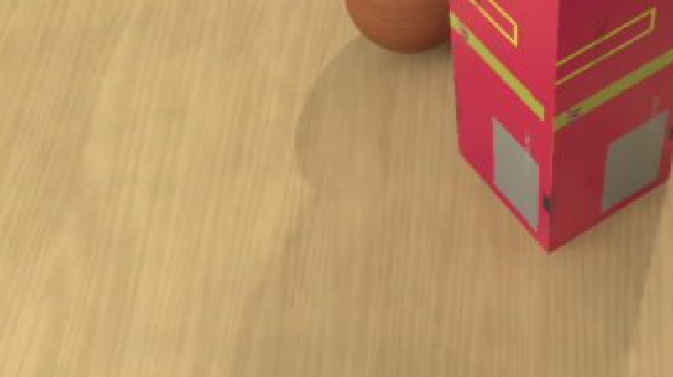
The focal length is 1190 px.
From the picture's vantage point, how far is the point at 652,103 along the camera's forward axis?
1.578ft

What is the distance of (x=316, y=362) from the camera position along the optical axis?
513 millimetres

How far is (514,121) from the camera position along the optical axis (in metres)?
0.48

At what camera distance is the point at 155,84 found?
0.61 m

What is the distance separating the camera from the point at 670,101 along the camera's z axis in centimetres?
48.9

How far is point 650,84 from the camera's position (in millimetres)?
469
